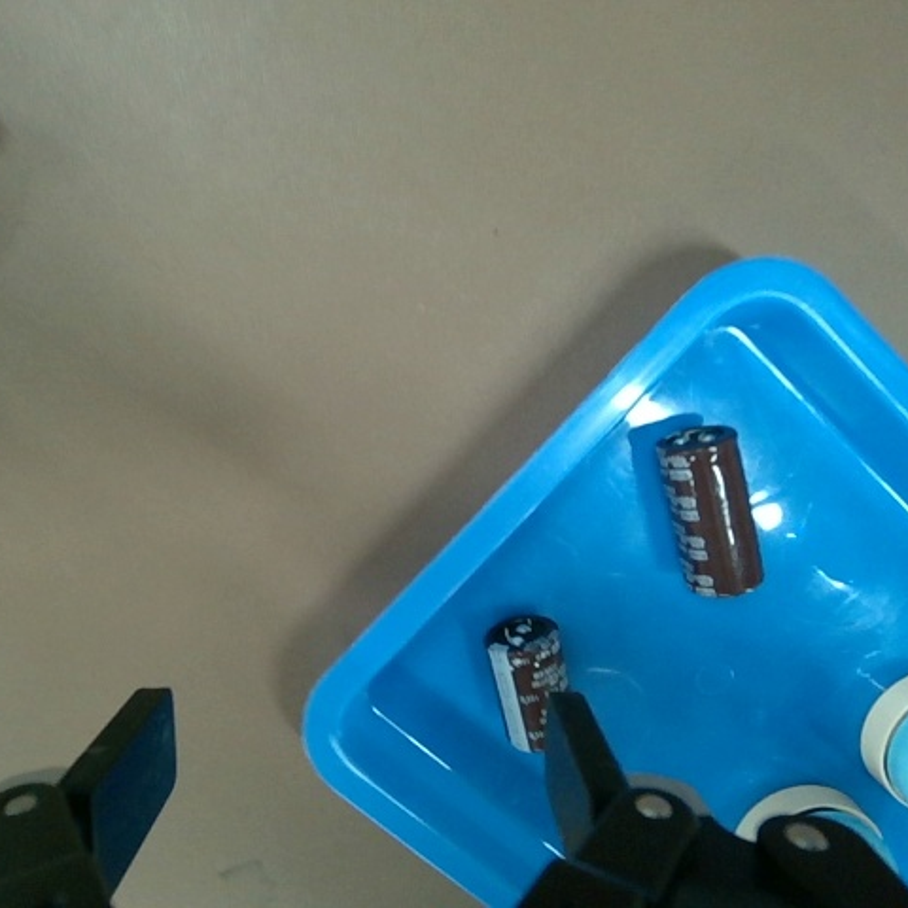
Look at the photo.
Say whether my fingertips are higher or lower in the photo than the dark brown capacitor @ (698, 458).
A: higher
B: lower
B: lower
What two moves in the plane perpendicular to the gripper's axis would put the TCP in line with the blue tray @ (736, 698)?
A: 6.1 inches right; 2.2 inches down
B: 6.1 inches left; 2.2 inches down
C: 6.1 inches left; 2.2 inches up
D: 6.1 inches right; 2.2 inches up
A: 6.1 inches right; 2.2 inches down
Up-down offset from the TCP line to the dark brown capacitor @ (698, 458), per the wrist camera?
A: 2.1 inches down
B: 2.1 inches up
B: 2.1 inches up
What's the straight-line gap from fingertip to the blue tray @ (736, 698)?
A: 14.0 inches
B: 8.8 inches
B: 8.8 inches
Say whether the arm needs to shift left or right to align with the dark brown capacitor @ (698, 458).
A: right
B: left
A: right
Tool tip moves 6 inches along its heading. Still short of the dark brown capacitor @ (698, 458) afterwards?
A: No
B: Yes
A: No
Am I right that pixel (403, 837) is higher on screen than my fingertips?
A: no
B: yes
A: no
